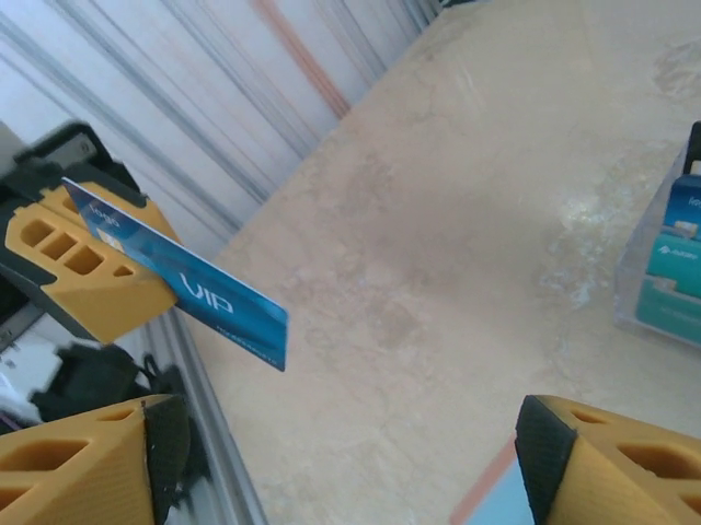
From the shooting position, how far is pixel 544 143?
0.433 m

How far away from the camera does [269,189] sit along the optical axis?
2.648ft

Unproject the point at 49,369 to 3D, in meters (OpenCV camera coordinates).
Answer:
(-0.295, 0.108, 0.422)

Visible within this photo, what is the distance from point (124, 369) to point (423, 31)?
0.779 meters

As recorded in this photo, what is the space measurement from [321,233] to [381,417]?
0.284 m

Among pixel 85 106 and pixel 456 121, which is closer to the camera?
pixel 456 121

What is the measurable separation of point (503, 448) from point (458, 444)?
1.33 inches

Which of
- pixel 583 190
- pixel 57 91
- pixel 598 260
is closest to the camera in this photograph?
pixel 598 260

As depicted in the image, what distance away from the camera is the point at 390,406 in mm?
361

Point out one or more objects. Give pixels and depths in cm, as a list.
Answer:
- blue card (214, 299): 14.5 cm

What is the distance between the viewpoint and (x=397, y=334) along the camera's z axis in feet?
1.319

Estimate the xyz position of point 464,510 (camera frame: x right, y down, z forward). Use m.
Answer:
(0.076, 0.163, 0.279)

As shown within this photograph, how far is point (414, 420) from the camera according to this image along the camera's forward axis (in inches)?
13.39

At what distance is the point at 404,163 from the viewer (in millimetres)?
561

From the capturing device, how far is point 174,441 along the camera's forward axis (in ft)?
0.295

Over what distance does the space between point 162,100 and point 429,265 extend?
1.682 ft

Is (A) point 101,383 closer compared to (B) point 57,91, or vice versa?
(A) point 101,383

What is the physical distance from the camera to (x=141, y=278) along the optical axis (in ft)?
0.500
